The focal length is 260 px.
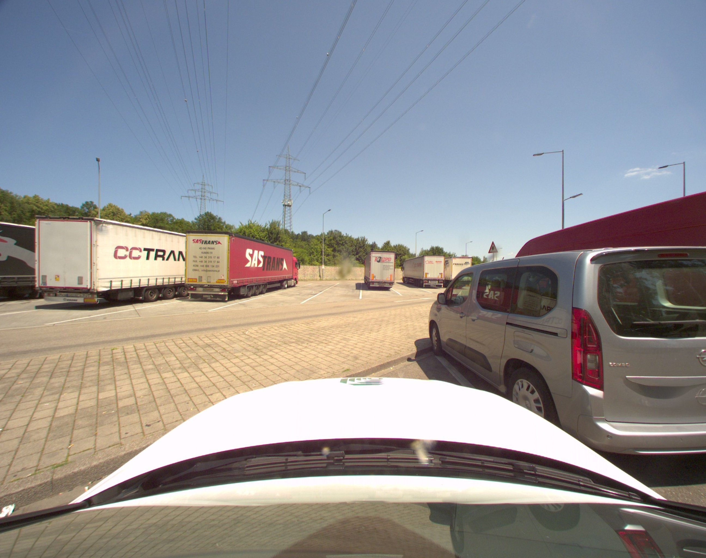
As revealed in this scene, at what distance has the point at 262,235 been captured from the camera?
141 ft

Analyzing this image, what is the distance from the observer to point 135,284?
1352 cm

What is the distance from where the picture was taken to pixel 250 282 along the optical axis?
59.2ft

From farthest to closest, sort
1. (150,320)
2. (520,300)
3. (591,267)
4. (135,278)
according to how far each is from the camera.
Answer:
1. (135,278)
2. (150,320)
3. (520,300)
4. (591,267)

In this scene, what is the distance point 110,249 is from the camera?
39.6 feet

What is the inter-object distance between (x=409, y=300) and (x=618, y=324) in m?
14.5

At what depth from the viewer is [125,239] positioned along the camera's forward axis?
42.2ft

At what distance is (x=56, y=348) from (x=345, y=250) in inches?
2068

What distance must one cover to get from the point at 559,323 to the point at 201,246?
16.8 meters

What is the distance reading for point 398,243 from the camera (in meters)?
73.5

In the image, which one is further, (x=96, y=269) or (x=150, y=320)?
(x=96, y=269)

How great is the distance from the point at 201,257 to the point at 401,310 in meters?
11.8

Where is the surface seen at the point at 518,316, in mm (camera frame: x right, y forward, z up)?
(1610, 2656, -386)

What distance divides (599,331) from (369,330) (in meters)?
5.28

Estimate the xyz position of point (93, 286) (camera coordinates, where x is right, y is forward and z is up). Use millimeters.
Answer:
(-11474, 11447, -371)

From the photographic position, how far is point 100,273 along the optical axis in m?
11.7

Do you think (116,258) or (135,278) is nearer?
(116,258)

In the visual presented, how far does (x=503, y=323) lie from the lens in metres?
2.88

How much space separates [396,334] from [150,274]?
14672 mm

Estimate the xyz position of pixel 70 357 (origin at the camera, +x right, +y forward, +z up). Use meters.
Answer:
(-4.94, 4.53, -1.36)

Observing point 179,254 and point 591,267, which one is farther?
point 179,254

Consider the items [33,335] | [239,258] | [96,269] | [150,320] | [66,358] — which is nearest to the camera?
[66,358]

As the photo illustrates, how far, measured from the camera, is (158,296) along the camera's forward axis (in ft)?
50.3
